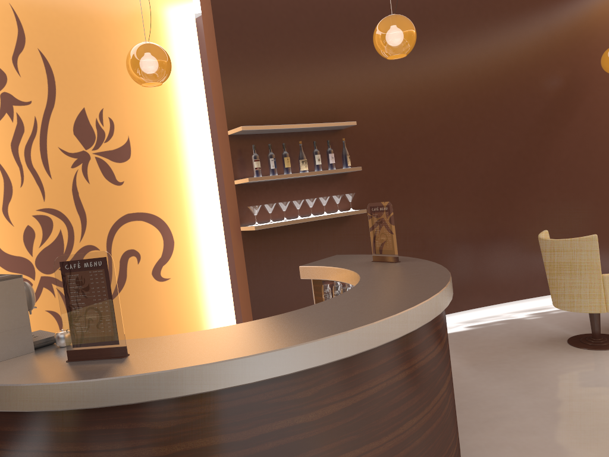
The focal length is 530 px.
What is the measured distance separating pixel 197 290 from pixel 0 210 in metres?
1.93

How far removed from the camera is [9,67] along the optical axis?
4204 millimetres

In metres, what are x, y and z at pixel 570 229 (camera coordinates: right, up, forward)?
(3.13, -0.02, 6.21)

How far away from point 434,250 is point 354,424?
4.00 metres

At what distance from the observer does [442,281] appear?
8.95ft

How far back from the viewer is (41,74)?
437cm

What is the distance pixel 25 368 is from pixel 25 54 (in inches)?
126

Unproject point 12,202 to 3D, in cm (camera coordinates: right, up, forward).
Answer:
(-232, 21, 418)

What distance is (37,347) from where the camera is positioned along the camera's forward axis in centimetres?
233

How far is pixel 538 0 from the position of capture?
6017 mm

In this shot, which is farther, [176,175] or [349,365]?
[176,175]

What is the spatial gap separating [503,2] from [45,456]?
6.15 m

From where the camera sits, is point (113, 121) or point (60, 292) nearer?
point (60, 292)

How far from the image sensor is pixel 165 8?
5.19m

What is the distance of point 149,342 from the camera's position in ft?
7.23

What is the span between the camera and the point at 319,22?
526 centimetres

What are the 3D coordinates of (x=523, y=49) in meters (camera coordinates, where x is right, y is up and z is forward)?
(2.50, 2.05, 6.02)

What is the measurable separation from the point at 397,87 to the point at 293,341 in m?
4.29

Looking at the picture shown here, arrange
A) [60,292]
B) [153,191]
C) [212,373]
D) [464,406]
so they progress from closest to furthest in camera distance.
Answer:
[212,373]
[60,292]
[464,406]
[153,191]

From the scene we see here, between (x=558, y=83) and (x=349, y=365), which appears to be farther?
(x=558, y=83)

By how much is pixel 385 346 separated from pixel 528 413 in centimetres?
191

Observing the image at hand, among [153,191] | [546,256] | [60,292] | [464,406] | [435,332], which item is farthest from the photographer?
[153,191]

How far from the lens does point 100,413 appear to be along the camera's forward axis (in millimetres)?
1848
